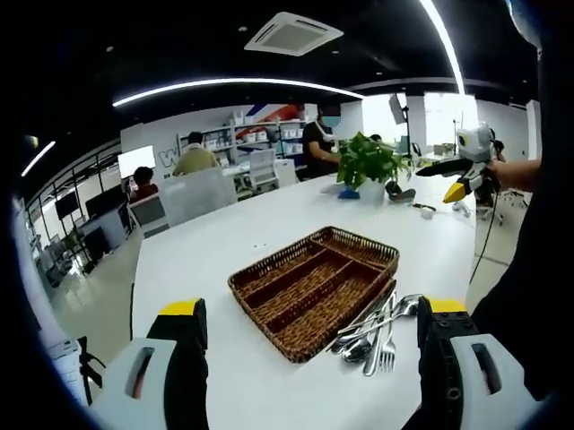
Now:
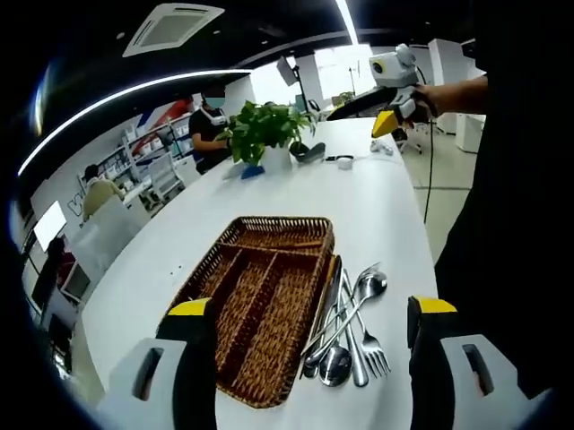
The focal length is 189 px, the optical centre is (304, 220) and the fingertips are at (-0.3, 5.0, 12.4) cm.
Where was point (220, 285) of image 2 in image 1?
[296, 268]
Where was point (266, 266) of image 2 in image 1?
[339, 268]
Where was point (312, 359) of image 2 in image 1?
[344, 340]
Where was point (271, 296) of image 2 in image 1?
[334, 289]
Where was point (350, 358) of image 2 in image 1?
[369, 350]
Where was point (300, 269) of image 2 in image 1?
[363, 278]
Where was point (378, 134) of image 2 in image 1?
[449, 200]
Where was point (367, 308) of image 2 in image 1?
[400, 322]
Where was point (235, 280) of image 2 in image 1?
[310, 269]
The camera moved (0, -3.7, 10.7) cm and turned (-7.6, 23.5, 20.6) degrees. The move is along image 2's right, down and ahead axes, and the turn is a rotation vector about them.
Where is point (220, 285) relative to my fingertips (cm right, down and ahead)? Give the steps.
Match in image 1: (296, 268)
Lens distortion: too large to triangulate
Estimated depth ~ 30.6 cm
Right of the camera ~ -15.4 cm
Down from the camera ~ 11.8 cm
From the fingertips = (right, down, depth) - fingertips = (-15.4, 11.8, 30.6) - (-0.3, 5.0, 12.4) = (-15.1, 6.8, 18.2) cm
Would the fingertips close on that exact spot? no
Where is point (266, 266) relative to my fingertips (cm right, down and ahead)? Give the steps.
Match in image 1: (339, 268)
Lens distortion: small
Without the rotation = (339, 268) rotated by (7.6, -23.5, -20.6) degrees = (272, 241)
Disparity in y = 241 - 266 = -25 px
Pixels from centre = 241 - 220 = 21 px
Depth = (focal length * move down - pixels from centre * move ahead) / disparity = (189 * (-3.7) - 21 * 10.7) / (-25) = (-699.3 - 224.7) / (-25) = -924 / (-25) = 37.0 cm
Right of the camera ~ -7.6 cm
Down from the camera ~ 9.3 cm
From the fingertips = (right, down, depth) - fingertips = (-7.6, 9.3, 37.0) - (-0.3, 5.0, 12.4) = (-7.3, 4.3, 24.6) cm
Would the fingertips close on that exact spot? no
